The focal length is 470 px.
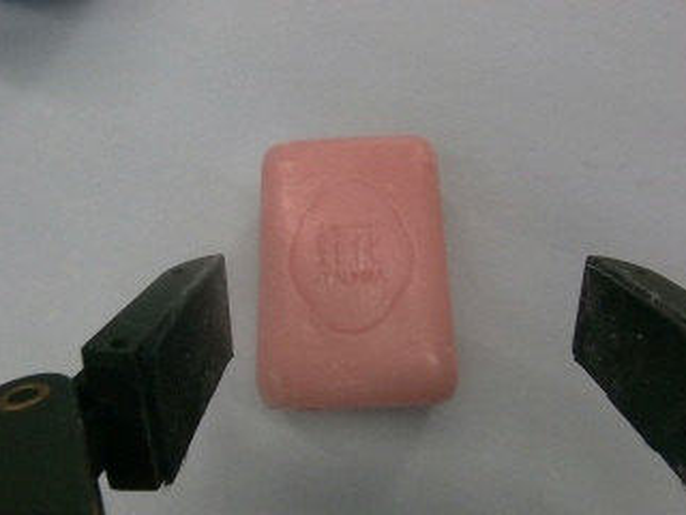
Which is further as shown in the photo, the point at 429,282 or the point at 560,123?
the point at 560,123

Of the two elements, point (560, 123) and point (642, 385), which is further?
point (560, 123)

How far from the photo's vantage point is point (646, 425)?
0.073 m

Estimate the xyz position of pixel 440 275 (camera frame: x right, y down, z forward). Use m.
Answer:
(0.026, 0.005, 0.121)

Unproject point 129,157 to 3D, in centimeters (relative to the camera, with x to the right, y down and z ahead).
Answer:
(-7.7, -3.6, 17.2)

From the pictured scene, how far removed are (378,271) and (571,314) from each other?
0.066 meters

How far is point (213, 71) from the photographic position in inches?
7.08

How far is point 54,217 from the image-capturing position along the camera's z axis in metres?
0.167

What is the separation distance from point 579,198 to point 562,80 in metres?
0.047

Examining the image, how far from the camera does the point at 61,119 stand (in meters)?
0.180

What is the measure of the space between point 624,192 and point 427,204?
75 mm

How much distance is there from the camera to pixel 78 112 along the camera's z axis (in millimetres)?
180

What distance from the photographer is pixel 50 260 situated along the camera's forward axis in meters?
0.162

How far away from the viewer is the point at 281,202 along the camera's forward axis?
0.424 ft

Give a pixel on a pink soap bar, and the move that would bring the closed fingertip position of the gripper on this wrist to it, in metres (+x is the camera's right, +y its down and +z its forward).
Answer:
[356, 271], offset (-0.011, -0.003, 0.009)

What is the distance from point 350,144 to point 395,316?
0.051 m

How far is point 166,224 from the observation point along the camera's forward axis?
0.532ft

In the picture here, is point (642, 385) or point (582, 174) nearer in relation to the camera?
point (642, 385)
